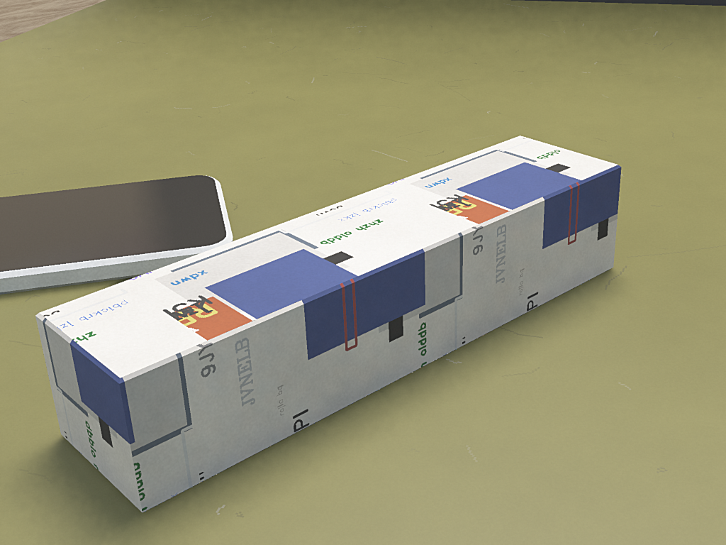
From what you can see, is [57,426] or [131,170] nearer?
[57,426]

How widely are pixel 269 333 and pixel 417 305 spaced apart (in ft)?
0.165

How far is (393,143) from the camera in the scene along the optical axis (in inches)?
17.89

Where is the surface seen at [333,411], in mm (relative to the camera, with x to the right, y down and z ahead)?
(-8, 37, 266)

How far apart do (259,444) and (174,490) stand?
0.025 meters

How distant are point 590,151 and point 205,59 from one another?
26.6 centimetres

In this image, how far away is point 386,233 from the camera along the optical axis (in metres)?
0.279

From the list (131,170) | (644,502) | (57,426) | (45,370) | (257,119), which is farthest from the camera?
(257,119)

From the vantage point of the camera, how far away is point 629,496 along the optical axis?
0.763ft

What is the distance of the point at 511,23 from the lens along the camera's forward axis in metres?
0.650

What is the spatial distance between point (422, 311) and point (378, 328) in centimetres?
1.6

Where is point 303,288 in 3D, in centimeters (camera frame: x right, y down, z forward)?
(-1.5, 0.4, 25.1)

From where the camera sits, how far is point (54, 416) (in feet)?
0.889

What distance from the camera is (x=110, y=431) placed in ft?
0.760

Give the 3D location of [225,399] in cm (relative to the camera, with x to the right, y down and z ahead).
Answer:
(-3.3, 3.0, 23.9)

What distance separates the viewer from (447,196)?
0.300 m

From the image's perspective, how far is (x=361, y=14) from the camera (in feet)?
2.269

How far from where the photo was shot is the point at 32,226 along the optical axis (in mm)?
367

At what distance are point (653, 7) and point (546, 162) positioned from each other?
0.404 m

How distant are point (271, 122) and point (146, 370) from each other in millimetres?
284

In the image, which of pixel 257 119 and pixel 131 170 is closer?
pixel 131 170

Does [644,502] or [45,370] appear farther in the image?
[45,370]

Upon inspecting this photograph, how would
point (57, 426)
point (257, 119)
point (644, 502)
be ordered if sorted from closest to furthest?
point (644, 502), point (57, 426), point (257, 119)
